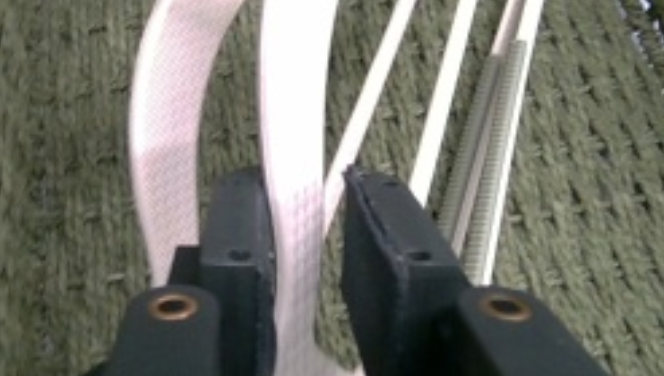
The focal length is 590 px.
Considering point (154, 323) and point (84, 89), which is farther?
point (84, 89)

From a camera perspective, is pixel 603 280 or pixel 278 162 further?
pixel 603 280

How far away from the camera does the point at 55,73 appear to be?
0.658ft

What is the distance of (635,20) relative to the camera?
0.881ft

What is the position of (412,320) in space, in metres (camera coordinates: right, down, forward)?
(0.010, 0.018, 0.080)

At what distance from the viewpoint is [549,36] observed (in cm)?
25.8

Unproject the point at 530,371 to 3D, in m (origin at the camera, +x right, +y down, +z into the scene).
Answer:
(0.020, 0.019, 0.063)

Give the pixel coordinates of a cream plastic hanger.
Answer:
[307, 63]

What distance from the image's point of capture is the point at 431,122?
222 mm

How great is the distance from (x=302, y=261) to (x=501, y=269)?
0.138 metres

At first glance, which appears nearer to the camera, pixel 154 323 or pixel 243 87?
pixel 154 323

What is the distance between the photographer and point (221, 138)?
206 millimetres

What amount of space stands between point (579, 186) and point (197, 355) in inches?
7.99

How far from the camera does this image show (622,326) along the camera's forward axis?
215 mm

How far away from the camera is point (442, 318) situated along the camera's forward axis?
80 mm

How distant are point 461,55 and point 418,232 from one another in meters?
0.166

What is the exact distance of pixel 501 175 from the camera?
225 mm

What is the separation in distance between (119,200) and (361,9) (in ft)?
0.407
